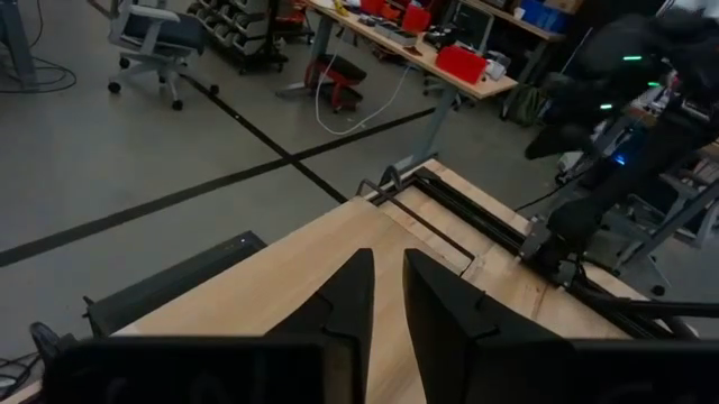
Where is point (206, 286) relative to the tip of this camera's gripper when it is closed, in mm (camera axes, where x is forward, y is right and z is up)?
(273, -175, -67)

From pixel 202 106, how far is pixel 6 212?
4.564 feet

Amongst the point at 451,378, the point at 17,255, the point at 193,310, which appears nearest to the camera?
the point at 451,378

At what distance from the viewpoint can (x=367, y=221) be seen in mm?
545

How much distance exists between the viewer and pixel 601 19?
12.260 feet

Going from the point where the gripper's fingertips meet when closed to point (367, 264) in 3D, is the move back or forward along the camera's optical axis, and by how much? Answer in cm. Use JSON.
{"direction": "back", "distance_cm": 1.7}

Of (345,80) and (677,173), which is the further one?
(345,80)

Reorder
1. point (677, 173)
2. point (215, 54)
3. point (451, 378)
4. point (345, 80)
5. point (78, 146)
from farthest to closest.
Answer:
point (215, 54)
point (345, 80)
point (677, 173)
point (78, 146)
point (451, 378)

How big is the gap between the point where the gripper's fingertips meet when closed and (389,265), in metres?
0.388

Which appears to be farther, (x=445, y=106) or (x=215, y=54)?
(x=215, y=54)

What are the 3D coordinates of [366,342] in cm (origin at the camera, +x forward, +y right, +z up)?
(7.3, 0.1, -2.8)

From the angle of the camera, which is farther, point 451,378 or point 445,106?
point 445,106

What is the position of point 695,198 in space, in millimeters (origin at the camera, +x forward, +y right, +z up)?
(2064, 1917, 44)

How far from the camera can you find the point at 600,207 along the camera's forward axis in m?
0.723

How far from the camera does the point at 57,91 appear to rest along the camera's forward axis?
224.3cm

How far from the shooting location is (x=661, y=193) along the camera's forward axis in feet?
7.526

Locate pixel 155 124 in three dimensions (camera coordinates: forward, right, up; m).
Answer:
(2.317, -1.325, 0.525)

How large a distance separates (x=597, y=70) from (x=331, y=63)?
9.264ft

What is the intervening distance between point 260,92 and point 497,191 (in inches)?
84.11

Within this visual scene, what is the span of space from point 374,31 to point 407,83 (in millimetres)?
2112

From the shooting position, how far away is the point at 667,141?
2.148 ft

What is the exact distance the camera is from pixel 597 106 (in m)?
0.538

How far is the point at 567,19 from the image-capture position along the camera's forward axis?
3.878 metres

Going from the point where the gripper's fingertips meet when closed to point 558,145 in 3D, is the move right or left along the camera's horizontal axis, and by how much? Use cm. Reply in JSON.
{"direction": "right", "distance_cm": 30.8}

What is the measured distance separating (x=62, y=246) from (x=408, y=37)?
2165 mm

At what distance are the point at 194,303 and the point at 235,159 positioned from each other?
2.061m

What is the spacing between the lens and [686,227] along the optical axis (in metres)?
2.259
